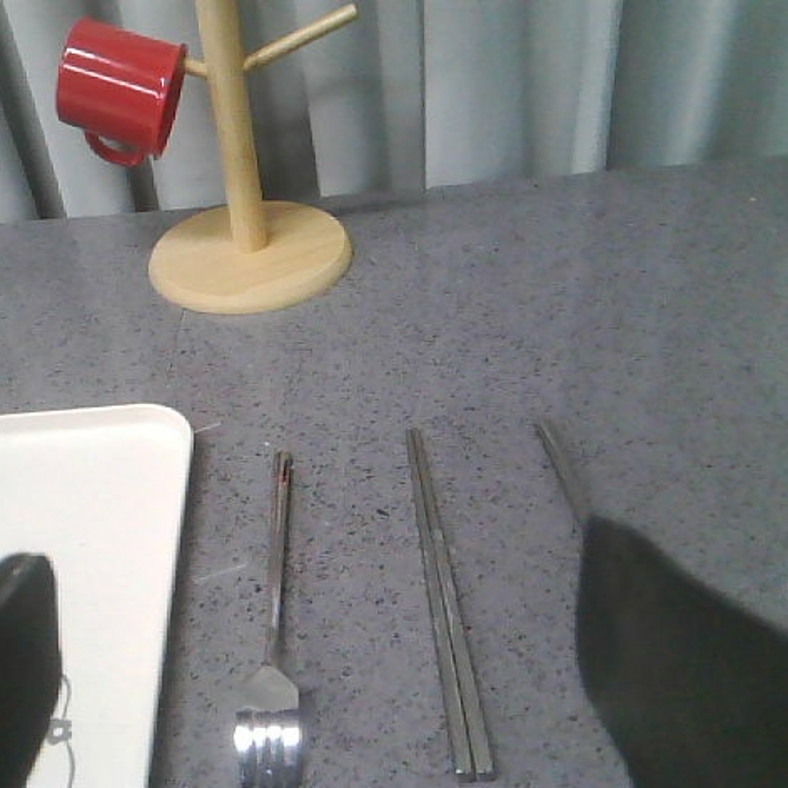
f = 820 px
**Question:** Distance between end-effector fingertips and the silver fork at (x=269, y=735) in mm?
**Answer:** ~225mm.

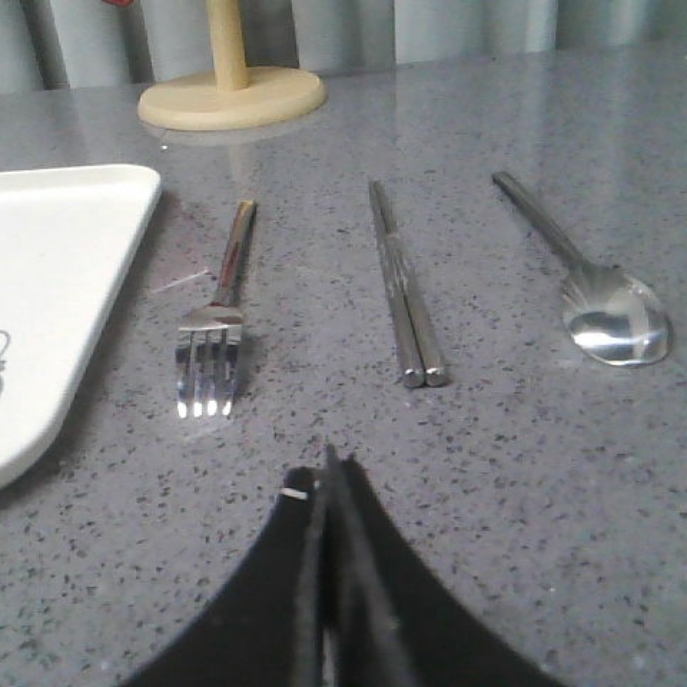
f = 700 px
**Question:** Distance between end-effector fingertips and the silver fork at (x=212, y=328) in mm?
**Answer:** ~137mm.

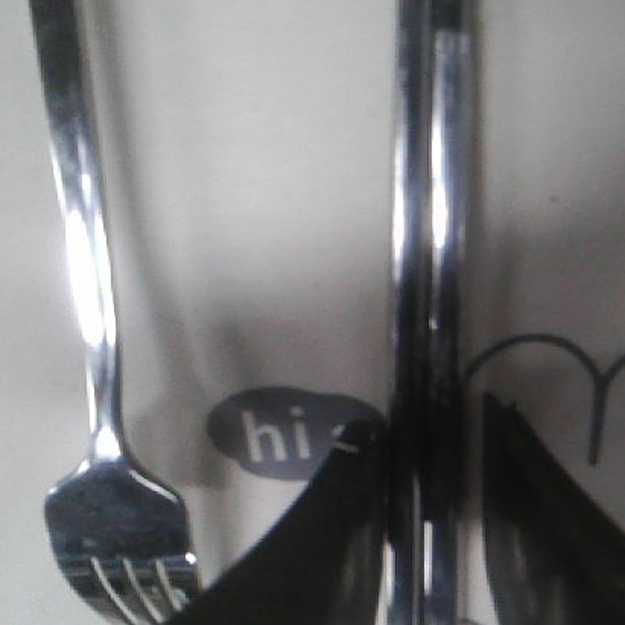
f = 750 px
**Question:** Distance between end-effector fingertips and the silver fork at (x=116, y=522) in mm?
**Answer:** ~53mm.

